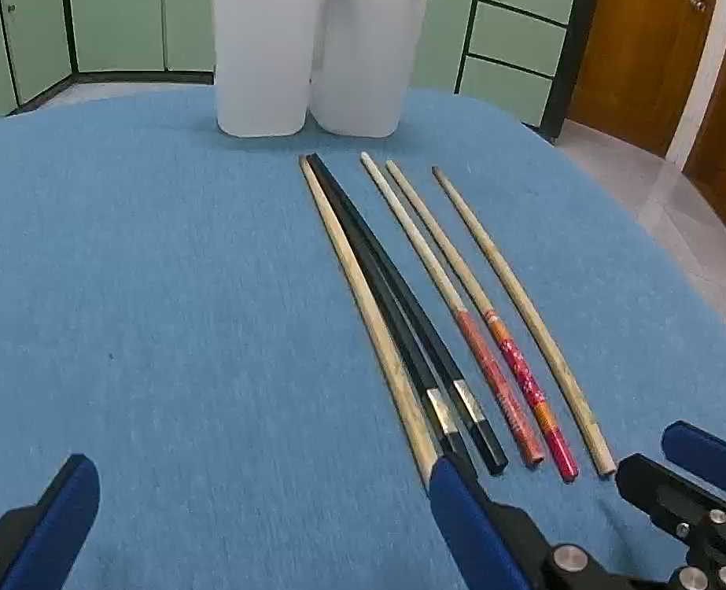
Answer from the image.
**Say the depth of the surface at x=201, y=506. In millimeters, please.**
140 mm

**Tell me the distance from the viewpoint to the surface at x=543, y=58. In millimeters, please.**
1654 mm

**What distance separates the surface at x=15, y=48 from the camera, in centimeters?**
131.1 cm

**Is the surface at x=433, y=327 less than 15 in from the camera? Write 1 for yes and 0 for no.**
1

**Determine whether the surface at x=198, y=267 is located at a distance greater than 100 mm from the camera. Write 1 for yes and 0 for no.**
1

